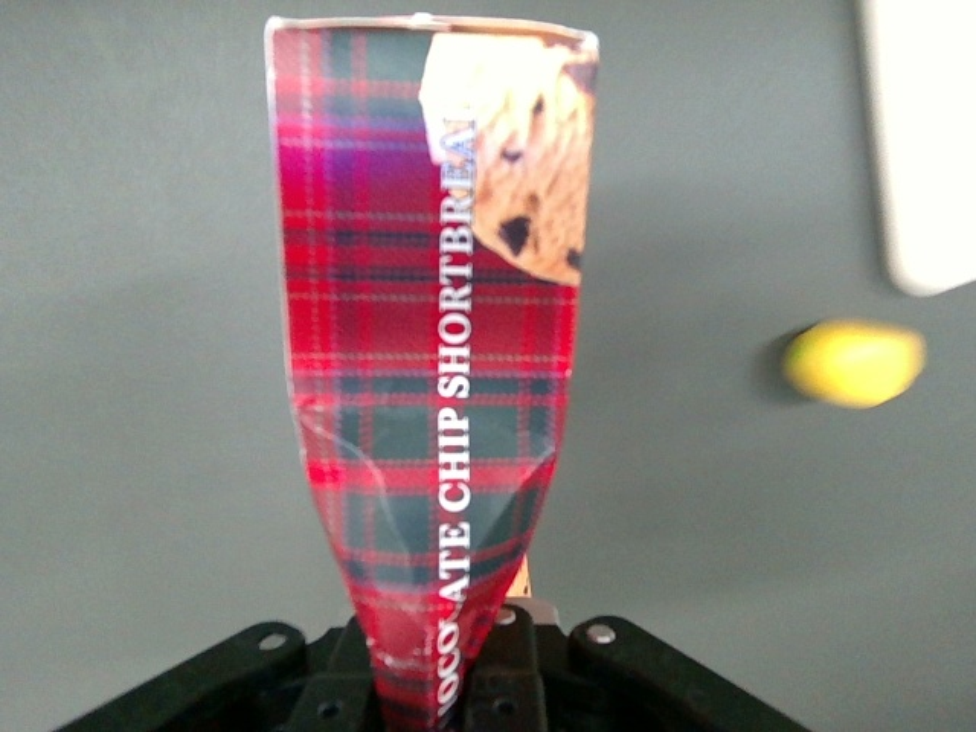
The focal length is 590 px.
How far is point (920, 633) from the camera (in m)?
0.471
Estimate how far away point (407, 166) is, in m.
0.072
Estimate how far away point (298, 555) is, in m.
0.401
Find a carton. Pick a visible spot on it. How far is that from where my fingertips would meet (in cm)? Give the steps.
Where the fingertips would meet: pixel (448, 563), depth ≈ 16.3 cm
Carton: pixel (433, 336), depth ≈ 7.6 cm
Ahead = object depth - fingertip depth = 7.6 - 16.3 = -8.7 cm
Right of the fingertips ≈ 0.5 cm
Down from the fingertips ≈ -5.7 cm
Total distance = √(ahead² + right² + down²) = √((-8.7)² + 0.5² + (-5.7)²) = 10.4 cm
